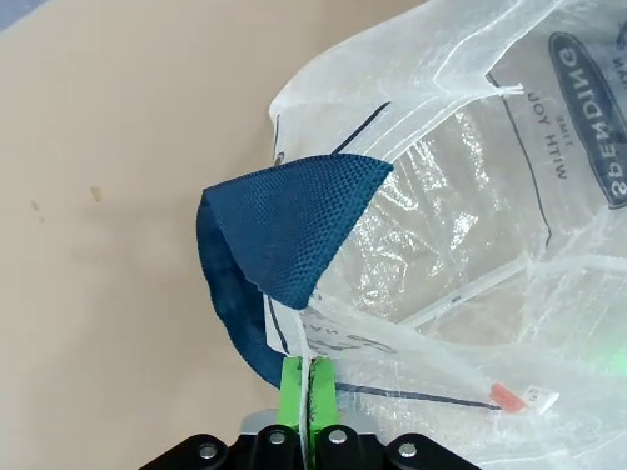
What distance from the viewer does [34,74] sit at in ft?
1.073

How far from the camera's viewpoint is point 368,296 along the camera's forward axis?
1.273 ft

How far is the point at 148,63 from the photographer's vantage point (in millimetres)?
347

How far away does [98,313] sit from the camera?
0.349 metres

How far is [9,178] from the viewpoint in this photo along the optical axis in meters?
0.328

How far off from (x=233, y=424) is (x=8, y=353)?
218mm

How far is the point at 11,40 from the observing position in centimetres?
32.0

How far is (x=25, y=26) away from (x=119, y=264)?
0.239 meters

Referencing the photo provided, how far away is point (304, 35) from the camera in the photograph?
371 millimetres

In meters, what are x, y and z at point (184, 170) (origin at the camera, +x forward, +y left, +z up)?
(0.358, 0.105, 0.053)

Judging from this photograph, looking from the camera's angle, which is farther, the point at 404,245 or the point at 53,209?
the point at 404,245

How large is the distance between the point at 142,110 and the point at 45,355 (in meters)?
0.228

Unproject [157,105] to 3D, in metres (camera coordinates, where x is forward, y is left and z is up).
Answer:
(0.351, 0.130, 0.108)

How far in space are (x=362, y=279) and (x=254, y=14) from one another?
0.822 ft

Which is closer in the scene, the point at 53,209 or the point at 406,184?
the point at 53,209

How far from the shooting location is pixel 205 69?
1.171ft
